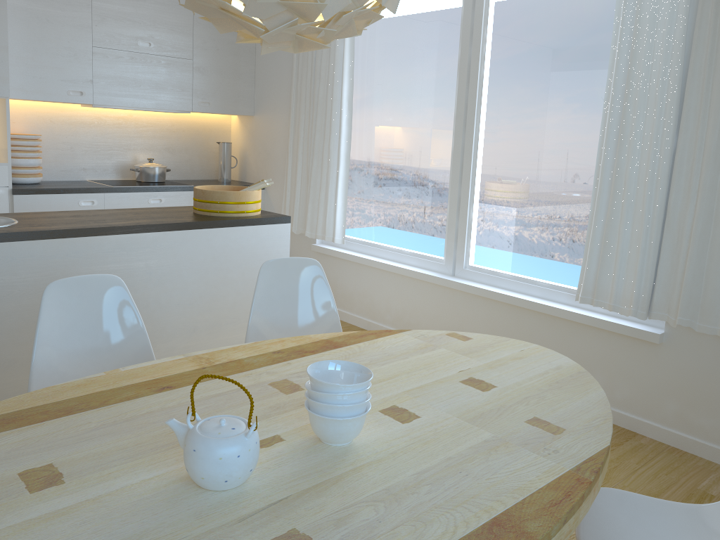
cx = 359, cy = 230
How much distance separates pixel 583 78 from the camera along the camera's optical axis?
335 cm

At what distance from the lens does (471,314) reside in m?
3.90

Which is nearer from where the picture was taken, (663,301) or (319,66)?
(663,301)

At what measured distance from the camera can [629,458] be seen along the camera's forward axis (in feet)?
9.49

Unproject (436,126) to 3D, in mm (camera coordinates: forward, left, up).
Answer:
(4131, -511, 689)

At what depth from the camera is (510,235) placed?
3761 mm

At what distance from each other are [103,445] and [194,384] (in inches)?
11.9

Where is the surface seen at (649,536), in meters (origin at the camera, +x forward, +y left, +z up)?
(1.58, -0.73, -0.77)

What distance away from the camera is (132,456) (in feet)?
4.26

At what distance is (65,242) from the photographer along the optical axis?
2.71 meters

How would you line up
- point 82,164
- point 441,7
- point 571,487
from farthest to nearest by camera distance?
point 82,164, point 441,7, point 571,487

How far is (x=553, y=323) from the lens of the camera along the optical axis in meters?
3.48

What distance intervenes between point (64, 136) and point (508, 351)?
4.13 meters

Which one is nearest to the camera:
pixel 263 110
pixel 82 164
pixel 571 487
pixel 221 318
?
pixel 571 487

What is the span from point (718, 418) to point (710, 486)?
1.10 ft

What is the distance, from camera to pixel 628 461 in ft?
9.38

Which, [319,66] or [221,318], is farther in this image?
[319,66]

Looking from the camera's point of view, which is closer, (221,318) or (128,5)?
(221,318)

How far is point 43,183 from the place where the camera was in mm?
4599

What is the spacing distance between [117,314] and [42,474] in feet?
3.26

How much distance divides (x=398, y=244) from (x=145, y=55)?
2.45 meters

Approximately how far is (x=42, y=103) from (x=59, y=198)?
35.2 inches

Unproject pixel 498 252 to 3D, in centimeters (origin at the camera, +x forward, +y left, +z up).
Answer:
(383, -85, -14)
